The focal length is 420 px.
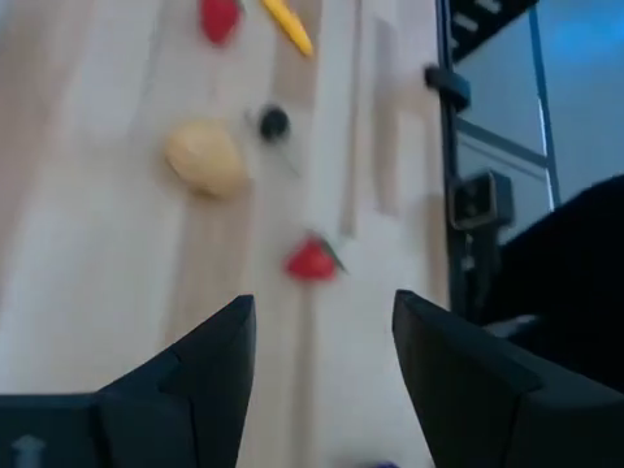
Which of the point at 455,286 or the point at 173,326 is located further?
the point at 455,286

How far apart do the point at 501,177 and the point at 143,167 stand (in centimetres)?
28.6

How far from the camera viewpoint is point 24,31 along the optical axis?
257mm

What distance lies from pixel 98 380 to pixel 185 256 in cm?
8.8

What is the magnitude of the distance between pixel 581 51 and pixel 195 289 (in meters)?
3.185

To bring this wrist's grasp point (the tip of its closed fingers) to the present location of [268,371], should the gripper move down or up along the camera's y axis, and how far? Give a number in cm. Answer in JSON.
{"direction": "down", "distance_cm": 7.0}

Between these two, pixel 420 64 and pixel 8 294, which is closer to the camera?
pixel 8 294

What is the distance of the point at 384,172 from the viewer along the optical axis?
37.5 centimetres

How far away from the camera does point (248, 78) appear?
33.3 centimetres

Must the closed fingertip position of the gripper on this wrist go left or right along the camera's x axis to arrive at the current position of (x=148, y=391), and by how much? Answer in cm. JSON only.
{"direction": "left", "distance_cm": 2.6}

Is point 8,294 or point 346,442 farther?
point 346,442

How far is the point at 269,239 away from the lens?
30.3 centimetres

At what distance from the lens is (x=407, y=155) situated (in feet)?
1.297

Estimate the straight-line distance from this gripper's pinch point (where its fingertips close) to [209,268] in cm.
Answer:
18.1

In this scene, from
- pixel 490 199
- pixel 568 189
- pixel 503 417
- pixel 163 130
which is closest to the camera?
pixel 503 417

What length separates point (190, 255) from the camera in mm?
272

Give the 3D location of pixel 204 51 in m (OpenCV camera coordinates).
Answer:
(-0.083, -0.140, 0.319)

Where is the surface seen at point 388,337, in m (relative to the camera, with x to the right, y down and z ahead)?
(0.058, 0.080, 0.330)

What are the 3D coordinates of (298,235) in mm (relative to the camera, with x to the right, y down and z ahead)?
(-11, 2, 315)

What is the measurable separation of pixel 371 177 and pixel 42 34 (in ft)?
0.859

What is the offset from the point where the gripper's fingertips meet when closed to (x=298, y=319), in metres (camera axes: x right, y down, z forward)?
(-0.013, 0.040, 0.187)

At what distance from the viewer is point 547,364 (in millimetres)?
69

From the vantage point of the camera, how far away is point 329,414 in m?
0.289

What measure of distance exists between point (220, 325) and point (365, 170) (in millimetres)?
298

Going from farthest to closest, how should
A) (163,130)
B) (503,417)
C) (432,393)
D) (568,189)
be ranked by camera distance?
(568,189) > (163,130) > (432,393) > (503,417)

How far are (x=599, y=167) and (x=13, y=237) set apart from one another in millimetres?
2791

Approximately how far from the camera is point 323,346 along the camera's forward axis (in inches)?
11.83
